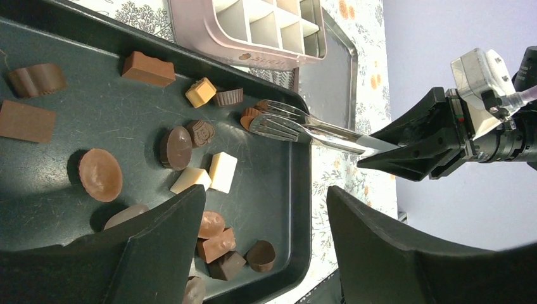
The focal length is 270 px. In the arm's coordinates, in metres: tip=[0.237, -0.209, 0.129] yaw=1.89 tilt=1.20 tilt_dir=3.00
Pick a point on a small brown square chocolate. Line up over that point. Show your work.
Small brown square chocolate: pixel (26, 121)
Going straight down, the gripper lands at: (157, 187)
Offset right in the picture: about -0.089 m
Offset up in the picture: about 0.038 m
Picture right, in the arm's axes = (cos(yaw), sin(yaw)) = (cos(1.89), sin(1.89)) = (-0.314, 0.949)
Picture up, in the arm's axes = (-sin(yaw), cos(yaw)) = (-0.949, -0.314)
Move = offset right * picture right + offset up * picture up = -0.089 * (-0.314, 0.949) + 0.038 * (-0.949, -0.314) = (-0.008, -0.096) m
Target = tip + move = (0.237, -0.209) + (-0.008, -0.096) = (0.229, -0.305) m
Length of the move = sqrt((-0.008)^2 + (-0.096)^2) = 0.096 m
Lined up already (within 0.02 m)? 0.096 >= 0.02, so no
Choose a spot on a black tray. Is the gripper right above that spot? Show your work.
Black tray: pixel (118, 112)
Going straight down, the gripper lands at: (157, 187)
Offset right in the picture: about -0.035 m
Offset up in the picture: about 0.057 m
Picture right, in the arm's axes = (cos(yaw), sin(yaw)) = (cos(1.89), sin(1.89)) = (-0.314, 0.949)
Picture up, in the arm's axes = (-sin(yaw), cos(yaw)) = (-0.949, -0.314)
Move = offset right * picture right + offset up * picture up = -0.035 * (-0.314, 0.949) + 0.057 * (-0.949, -0.314) = (-0.043, -0.051) m
Target = tip + move = (0.237, -0.209) + (-0.043, -0.051) = (0.194, -0.260) m
Length of the move = sqrt((-0.043)^2 + (-0.051)^2) = 0.067 m
Lined up (within 0.02 m)? 0.067 >= 0.02, so no
